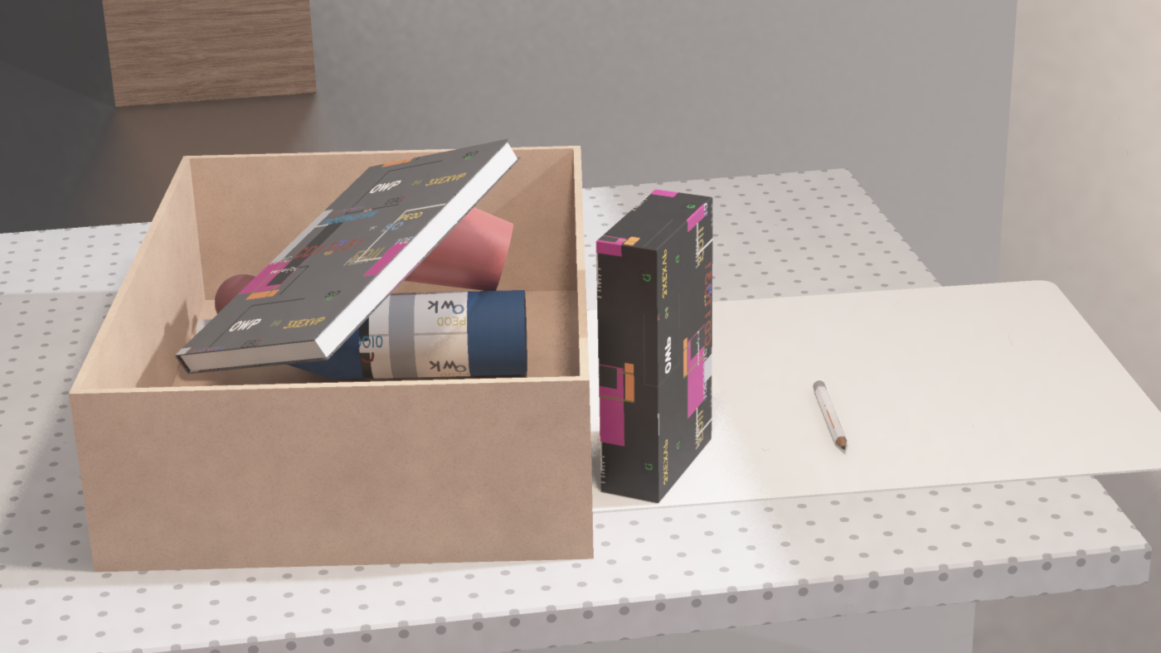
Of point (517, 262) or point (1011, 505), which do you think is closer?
point (1011, 505)

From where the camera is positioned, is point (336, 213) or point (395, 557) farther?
point (336, 213)

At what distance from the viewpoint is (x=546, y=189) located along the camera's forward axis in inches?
60.44

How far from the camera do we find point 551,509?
119.9cm

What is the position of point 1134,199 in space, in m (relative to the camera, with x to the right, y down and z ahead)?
(0.430, -0.099, 1.570)

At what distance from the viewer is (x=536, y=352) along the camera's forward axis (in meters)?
1.470

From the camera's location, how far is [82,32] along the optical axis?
4.385 m

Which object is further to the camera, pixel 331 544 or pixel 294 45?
pixel 294 45

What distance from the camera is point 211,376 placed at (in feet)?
4.745

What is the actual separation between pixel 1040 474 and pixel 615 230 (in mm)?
320

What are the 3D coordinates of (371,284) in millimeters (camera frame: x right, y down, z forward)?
(-128, -26, 1244)

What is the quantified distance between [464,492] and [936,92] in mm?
2845

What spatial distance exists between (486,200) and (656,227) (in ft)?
1.098

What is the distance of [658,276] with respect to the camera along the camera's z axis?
47.47 inches

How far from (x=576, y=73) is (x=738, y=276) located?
8.183 ft

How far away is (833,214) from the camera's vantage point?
1711mm

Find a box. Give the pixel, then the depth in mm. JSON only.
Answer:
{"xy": [654, 343], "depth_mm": 1222}

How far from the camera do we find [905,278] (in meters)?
1.585
